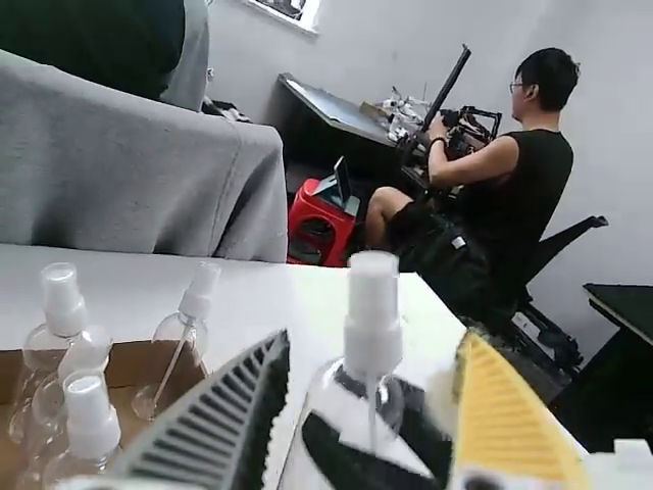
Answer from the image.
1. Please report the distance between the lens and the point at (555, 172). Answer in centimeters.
137.6 centimeters
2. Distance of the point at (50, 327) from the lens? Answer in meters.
0.288 meters
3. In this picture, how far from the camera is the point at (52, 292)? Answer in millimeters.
274 millimeters
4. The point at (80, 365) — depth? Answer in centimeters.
25.5 centimeters
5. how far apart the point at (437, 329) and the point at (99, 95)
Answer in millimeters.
533 millimeters
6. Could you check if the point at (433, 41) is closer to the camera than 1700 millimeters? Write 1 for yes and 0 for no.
0
